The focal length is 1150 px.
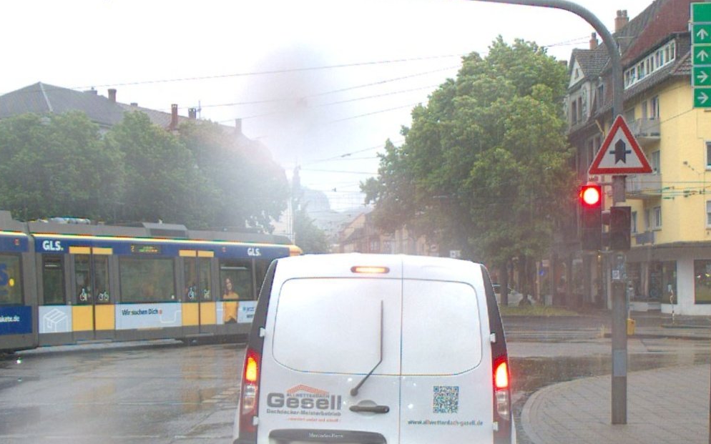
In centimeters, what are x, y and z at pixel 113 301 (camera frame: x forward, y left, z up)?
(3124, 652, -206)

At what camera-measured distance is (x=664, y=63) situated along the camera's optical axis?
11790 millimetres

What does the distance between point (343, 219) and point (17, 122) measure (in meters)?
76.1

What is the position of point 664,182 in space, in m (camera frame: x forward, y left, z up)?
(11.82, -3.17, 0.38)

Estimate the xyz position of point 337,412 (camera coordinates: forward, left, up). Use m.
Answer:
(6.77, 0.11, -1.08)

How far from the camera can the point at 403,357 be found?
679 centimetres

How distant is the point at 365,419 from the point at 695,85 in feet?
19.9

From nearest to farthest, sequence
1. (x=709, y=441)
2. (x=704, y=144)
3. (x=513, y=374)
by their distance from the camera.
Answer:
(x=513, y=374) → (x=704, y=144) → (x=709, y=441)

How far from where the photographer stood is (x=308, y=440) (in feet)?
22.2

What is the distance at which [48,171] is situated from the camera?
251 ft

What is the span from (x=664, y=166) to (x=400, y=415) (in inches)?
239

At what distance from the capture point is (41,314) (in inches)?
1145

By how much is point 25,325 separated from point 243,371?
75.4 ft

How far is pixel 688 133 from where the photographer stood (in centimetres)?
1177

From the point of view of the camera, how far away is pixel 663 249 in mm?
11806

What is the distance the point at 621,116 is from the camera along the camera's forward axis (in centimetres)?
1483

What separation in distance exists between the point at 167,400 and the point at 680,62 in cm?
719

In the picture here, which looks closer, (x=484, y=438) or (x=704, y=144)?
(x=484, y=438)

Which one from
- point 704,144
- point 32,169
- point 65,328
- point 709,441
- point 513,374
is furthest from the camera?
point 32,169

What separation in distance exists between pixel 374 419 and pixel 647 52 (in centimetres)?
644

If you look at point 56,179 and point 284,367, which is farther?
point 56,179

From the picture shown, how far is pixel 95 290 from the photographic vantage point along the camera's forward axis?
102 feet

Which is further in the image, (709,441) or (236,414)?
(709,441)
